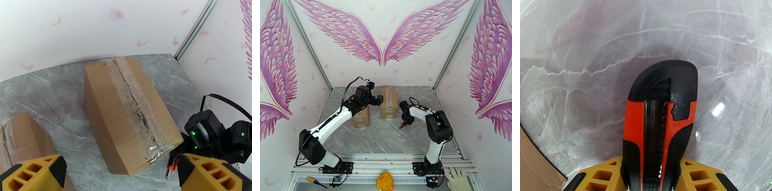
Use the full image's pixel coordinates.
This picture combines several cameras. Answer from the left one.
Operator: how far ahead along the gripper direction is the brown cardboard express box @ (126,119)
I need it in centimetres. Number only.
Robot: 12.7
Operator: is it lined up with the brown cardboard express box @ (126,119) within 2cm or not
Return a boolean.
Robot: false
